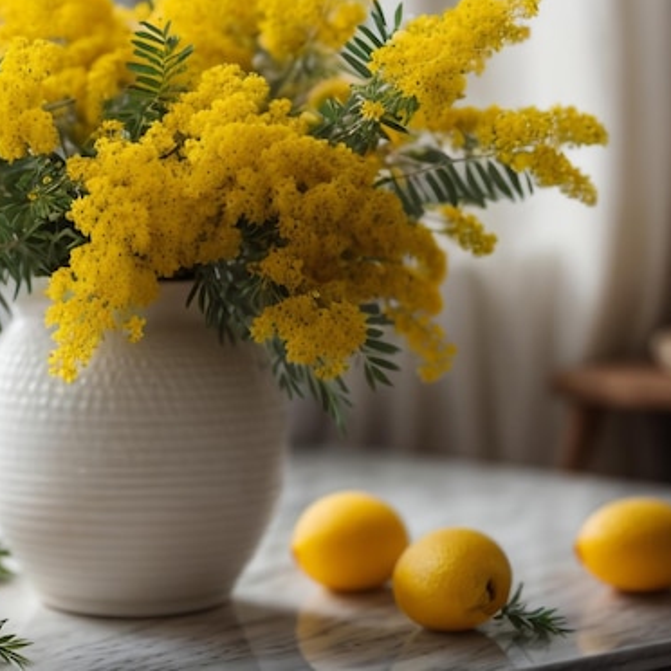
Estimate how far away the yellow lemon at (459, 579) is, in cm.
96.4
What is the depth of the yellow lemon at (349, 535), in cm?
108.0
